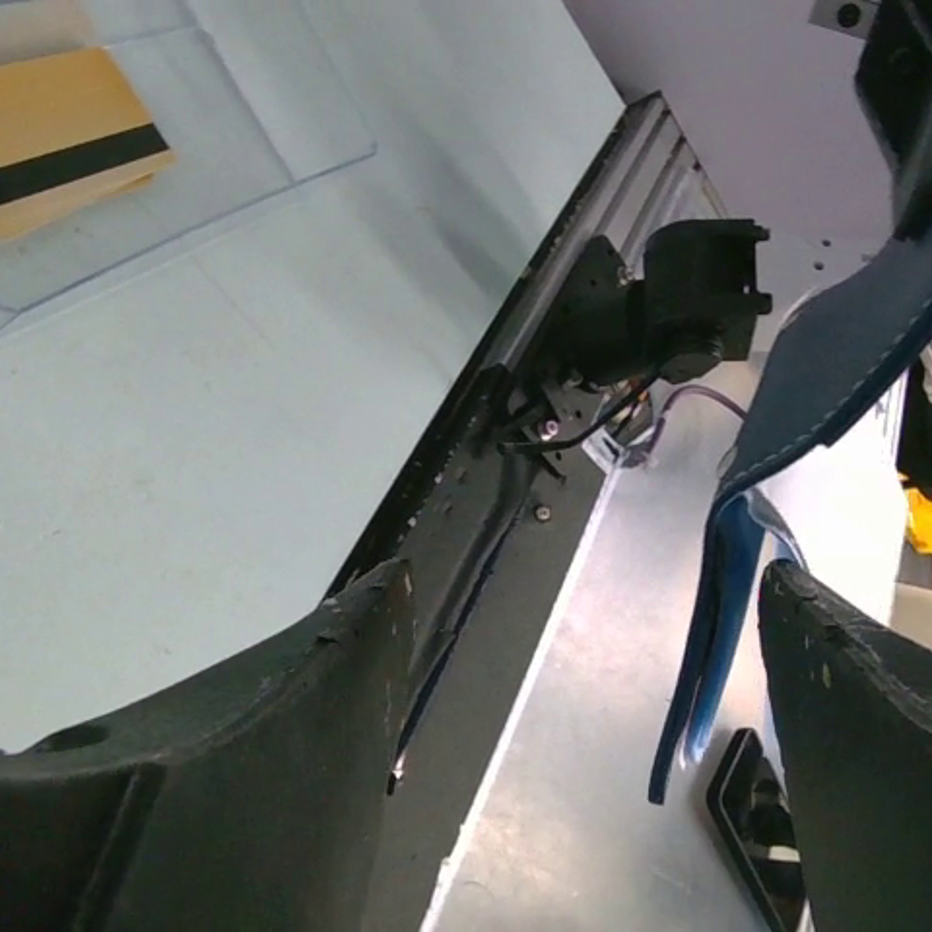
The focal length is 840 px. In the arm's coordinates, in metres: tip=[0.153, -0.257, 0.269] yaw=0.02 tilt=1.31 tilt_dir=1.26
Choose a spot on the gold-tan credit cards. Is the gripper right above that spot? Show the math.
Gold-tan credit cards: pixel (26, 140)
Going straight down, the gripper lands at: (44, 649)
Error right in the image ≈ -0.042 m
Error up in the image ≈ 0.195 m
Image right, in the arm's axes = (cos(yaw), sin(yaw)) = (cos(0.02), sin(0.02)) = (1.000, 0.020)
Image up, in the arm's axes = (-sin(yaw), cos(yaw)) = (-0.020, 1.000)
Move = error right * image right + error up * image up = -0.042 * (1.000, 0.020) + 0.195 * (-0.020, 1.000) = (-0.046, 0.194) m
Goal = tip + move = (0.153, -0.257) + (-0.046, 0.194) = (0.107, -0.063) m
Distance to move = sqrt((-0.046)^2 + 0.194^2) = 0.199 m
Lined up (within 0.02 m)? 0.199 >= 0.02, so no
